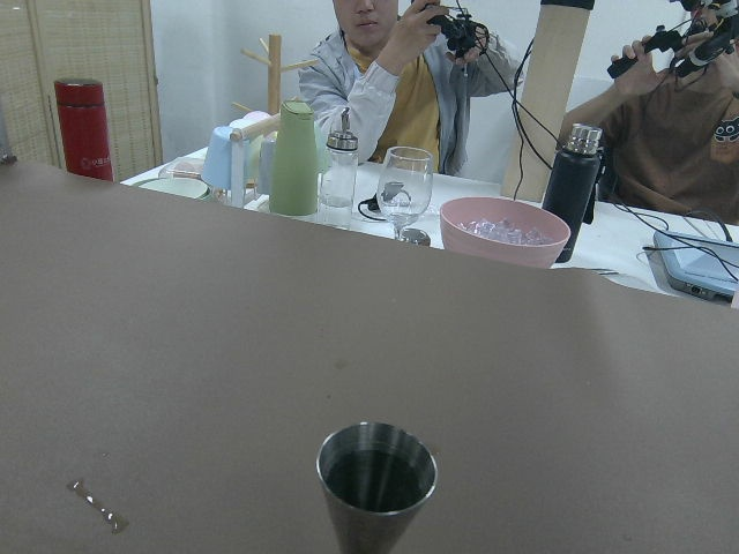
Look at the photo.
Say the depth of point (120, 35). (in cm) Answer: 173.0cm
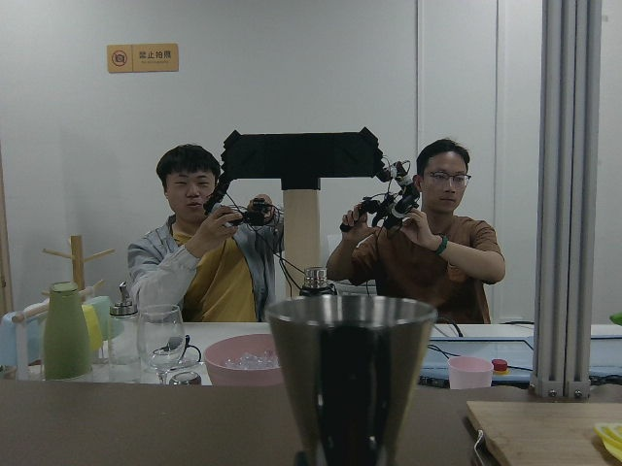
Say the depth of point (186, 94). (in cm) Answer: 254.8cm
